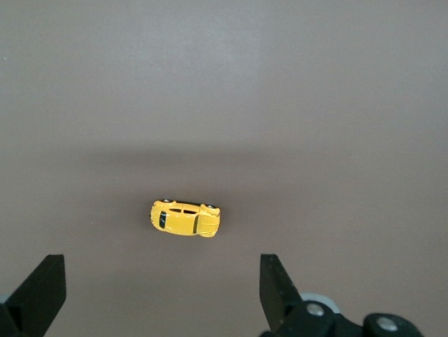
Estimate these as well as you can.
Q: I'm wondering whether the yellow beetle car is less wide than 20 mm. Answer yes or no.
A: No
Q: I'd like the real length of the yellow beetle car, please.
A: 108 mm
Q: What's the depth to the yellow beetle car?
A: 484 mm
